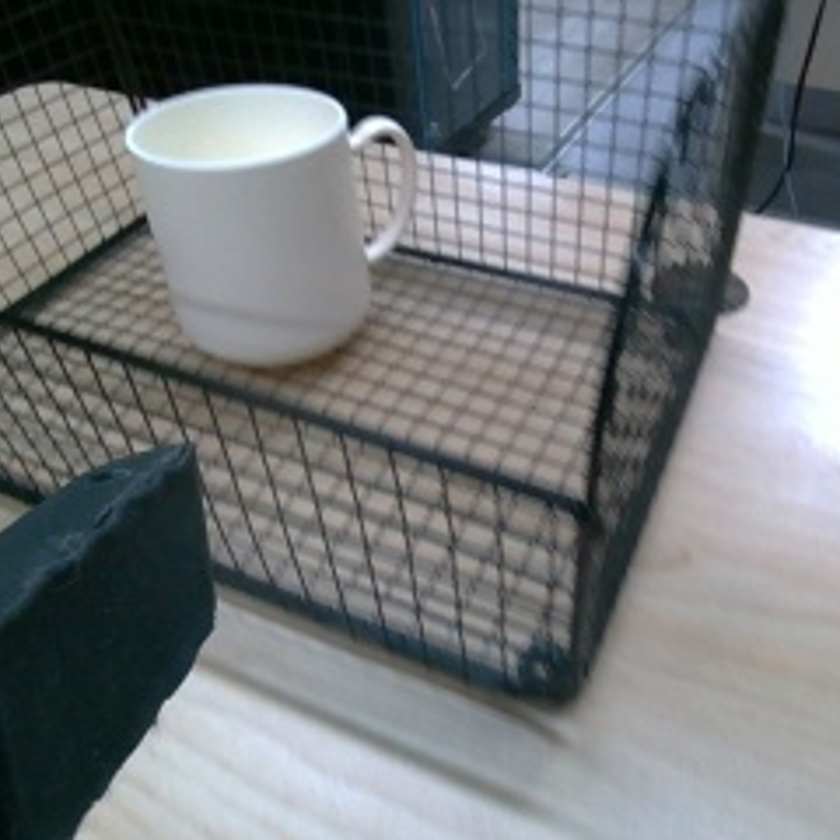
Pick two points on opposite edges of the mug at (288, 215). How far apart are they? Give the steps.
Physical size ≈ 11.6 cm
Endpoints: (254, 85), (325, 352)
Size in pixels = √((325 - 254)² + (352 - 85)²) = 276 px
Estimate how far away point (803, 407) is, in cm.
32.4
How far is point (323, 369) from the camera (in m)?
0.342
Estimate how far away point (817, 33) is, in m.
1.349
